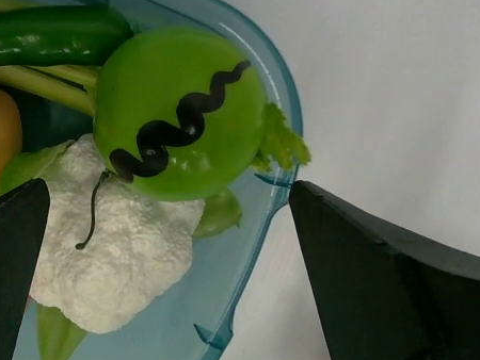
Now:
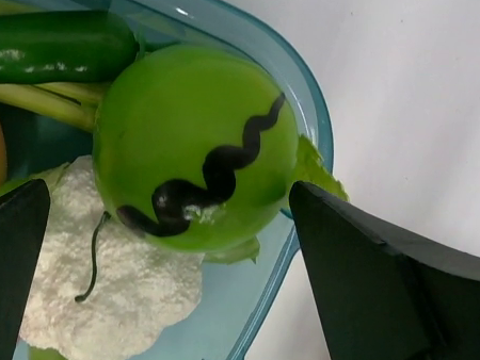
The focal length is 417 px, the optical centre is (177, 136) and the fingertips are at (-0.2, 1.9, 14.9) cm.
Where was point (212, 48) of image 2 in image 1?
[192, 29]
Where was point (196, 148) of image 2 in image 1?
[172, 95]
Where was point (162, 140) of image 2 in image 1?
[145, 90]
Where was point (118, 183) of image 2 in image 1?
[111, 131]
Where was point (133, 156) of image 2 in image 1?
[122, 105]
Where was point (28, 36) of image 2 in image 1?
[43, 24]
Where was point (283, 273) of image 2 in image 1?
[264, 232]
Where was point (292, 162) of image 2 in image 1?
[257, 117]
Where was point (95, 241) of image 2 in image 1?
[94, 197]
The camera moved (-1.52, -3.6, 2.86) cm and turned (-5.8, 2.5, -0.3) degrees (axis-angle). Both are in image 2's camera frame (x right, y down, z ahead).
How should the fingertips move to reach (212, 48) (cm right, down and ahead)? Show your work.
Match in image 1: (192, 29)
Lens distortion: small
Corrected for the turn = (192, 29) rotated by (5.8, -2.5, 0.3) degrees = (175, -17)
Parallax in y = -17 - 48 = -65 px
Pixels from centre = -17 - 136 = -153 px
Depth = (focal length * move down - pixels from centre * move ahead) / parallax = (417 * (-3.6) - (-153) * 2.86) / (-65) = (-1501.2 - (-437.58)) / (-65) = -1063.62 / (-65) = 16.4 cm
Right of the camera = (x - centre x) * depth / focal length = (212 - 177) * 16.4 / 417 = 1.4 cm
Down from the camera = (y - centre y) * depth / focal length = (48 - 136) * 16.4 / 417 = -3.5 cm
Offset = (right, down, depth) - fingertips = (1.4, -3.5, 16.4) - (-0.2, 1.9, 14.9) = (1.6, -5.4, 1.5) cm
Between the fingers? no
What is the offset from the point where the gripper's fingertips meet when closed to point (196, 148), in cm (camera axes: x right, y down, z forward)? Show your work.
Match in image 1: (172, 95)
Lens distortion: small
Corrected for the turn = (172, 95) rotated by (5.8, -2.5, 0.3) degrees = (154, 52)
Parallax in y = 52 - 148 = -96 px
Pixels from centre = 52 - 136 = -84 px
Depth = (focal length * move down - pixels from centre * move ahead) / parallax = (417 * (-3.6) - (-84) * 2.86) / (-96) = (-1501.2 - (-240.24)) / (-96) = -1260.96 / (-96) = 13.1 cm
Right of the camera = (x - centre x) * depth / focal length = (196 - 177) * 13.1 / 417 = 0.6 cm
Down from the camera = (y - centre y) * depth / focal length = (148 - 136) * 13.1 / 417 = 0.4 cm
Offset = (right, down, depth) - fingertips = (0.6, 0.4, 13.1) - (-0.2, 1.9, 14.9) = (0.8, -1.5, -1.8) cm
Between the fingers? no
